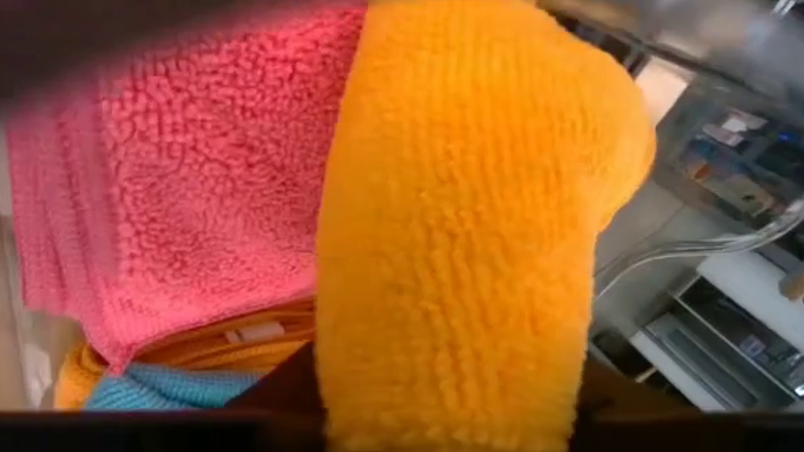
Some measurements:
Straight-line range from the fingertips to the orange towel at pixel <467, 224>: 2.0 in.
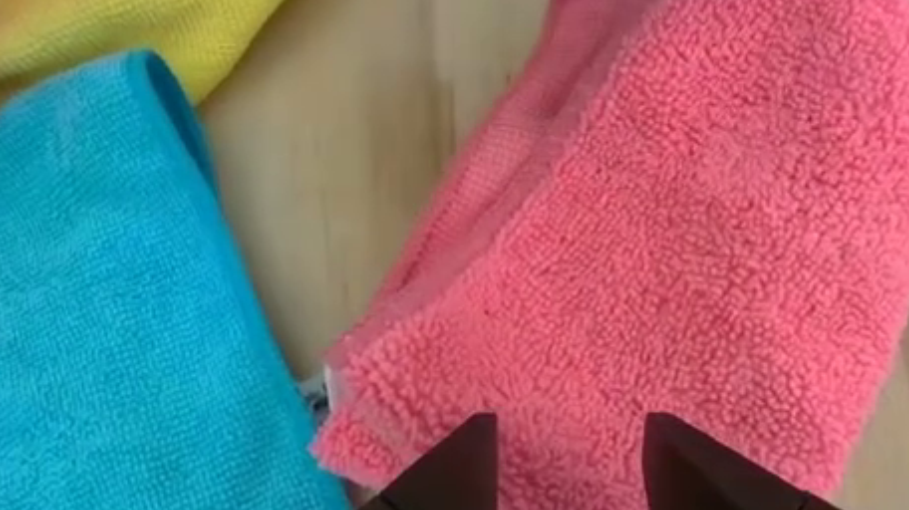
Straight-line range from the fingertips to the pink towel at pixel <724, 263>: 1.9 in.
